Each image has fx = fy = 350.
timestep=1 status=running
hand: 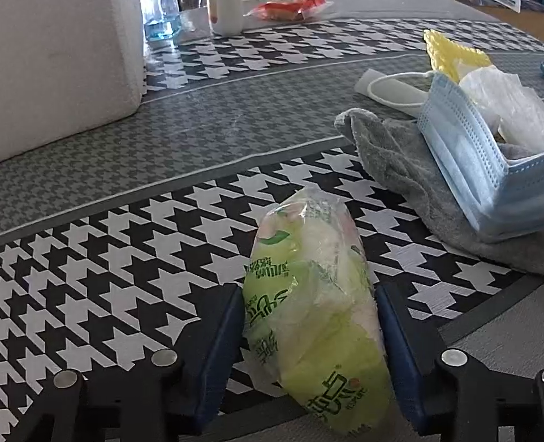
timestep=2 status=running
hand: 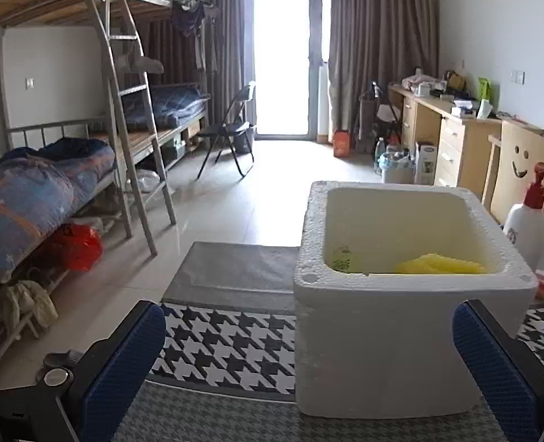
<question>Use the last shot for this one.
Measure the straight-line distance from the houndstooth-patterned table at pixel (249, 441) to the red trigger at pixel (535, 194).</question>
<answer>The distance of the houndstooth-patterned table at pixel (249, 441) from the red trigger at pixel (535, 194) is about 383mm.</answer>
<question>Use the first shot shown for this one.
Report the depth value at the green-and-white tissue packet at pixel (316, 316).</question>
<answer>Measured from the camera, the green-and-white tissue packet at pixel (316, 316) is 87mm away.</answer>
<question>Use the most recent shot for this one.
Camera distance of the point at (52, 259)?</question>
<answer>From the look of it, the point at (52, 259) is 1509mm from the camera.</answer>
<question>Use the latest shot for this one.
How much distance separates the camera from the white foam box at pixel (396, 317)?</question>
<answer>The depth of the white foam box at pixel (396, 317) is 203mm.</answer>
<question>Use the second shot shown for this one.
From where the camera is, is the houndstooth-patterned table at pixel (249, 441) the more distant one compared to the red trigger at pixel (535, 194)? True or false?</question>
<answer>False</answer>
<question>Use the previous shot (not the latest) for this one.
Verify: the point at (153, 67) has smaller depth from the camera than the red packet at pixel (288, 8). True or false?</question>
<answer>True</answer>
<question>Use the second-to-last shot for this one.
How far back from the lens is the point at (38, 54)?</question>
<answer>In camera coordinates, the point at (38, 54) has a depth of 170mm.</answer>
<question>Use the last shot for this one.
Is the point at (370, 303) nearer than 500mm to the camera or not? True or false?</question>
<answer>True</answer>
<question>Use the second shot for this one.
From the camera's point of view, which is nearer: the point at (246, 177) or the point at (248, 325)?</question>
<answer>Comparing how far the point at (246, 177) and the point at (248, 325) are from the camera, the nearer is the point at (248, 325).</answer>
